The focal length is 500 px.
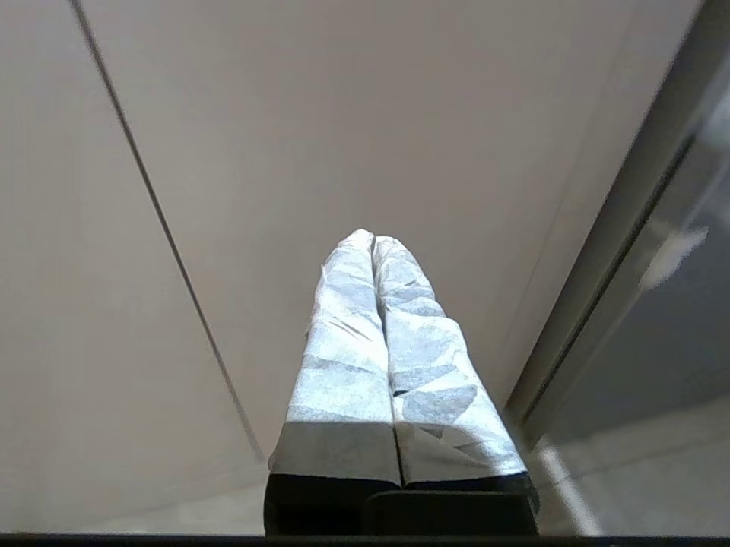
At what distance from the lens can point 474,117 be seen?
0.505 m

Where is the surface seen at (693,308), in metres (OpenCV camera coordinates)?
(0.455, 0.050, 0.716)

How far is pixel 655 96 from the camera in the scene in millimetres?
554

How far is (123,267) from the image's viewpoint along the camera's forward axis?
1.693 feet

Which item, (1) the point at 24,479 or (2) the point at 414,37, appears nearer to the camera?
(2) the point at 414,37

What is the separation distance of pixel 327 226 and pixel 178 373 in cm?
31.9

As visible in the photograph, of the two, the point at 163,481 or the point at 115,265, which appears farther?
the point at 163,481

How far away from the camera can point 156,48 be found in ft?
1.228

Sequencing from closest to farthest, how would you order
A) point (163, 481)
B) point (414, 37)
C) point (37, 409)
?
1. point (414, 37)
2. point (37, 409)
3. point (163, 481)

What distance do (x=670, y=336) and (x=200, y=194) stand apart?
69.4cm

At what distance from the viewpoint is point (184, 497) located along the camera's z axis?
0.982 meters

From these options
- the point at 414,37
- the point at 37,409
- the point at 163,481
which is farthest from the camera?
the point at 163,481

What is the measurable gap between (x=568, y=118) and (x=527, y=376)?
546 millimetres

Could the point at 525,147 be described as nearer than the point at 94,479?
Yes

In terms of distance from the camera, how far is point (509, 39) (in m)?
0.457

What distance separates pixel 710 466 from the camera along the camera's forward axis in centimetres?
91.1

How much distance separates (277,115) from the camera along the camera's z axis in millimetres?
444

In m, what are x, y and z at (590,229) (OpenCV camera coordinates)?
(0.303, -0.060, 0.690)

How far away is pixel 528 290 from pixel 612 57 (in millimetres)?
351

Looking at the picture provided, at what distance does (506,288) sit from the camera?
2.412 feet

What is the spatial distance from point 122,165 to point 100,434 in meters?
0.507

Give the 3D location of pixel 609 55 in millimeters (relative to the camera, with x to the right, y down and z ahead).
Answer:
(237, -213, 498)

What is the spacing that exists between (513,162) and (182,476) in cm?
79.7
